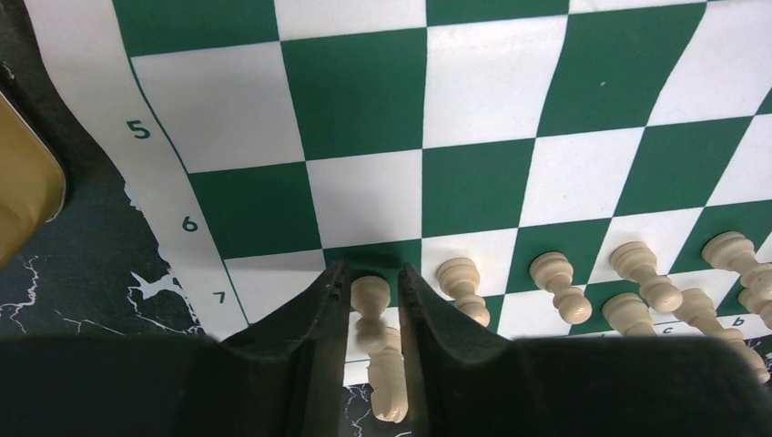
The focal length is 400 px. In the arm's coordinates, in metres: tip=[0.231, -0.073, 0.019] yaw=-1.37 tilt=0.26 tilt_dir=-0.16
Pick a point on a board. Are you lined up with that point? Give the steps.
Board: pixel (384, 134)
Going straight down, the gripper lands at: (371, 263)
Error right in the picture ≈ 0.005 m
Error up in the picture ≈ 0.053 m
Picture right, in the arm's axes = (cos(yaw), sin(yaw)) = (cos(-1.37), sin(-1.37)) = (0.199, -0.980)
Picture up, in the arm's axes = (-sin(yaw), cos(yaw)) = (0.980, 0.199)
Move = error right × picture right + error up × picture up = 0.005 × (0.199, -0.980) + 0.053 × (0.980, 0.199) = (0.053, 0.006) m
Goal = tip + move = (0.231, -0.073) + (0.053, 0.006) = (0.284, -0.067) m
Distance to move = √(0.053² + 0.006²) = 0.053 m
Lined up (within 0.02 m)? 0.053 ≥ 0.02, so no
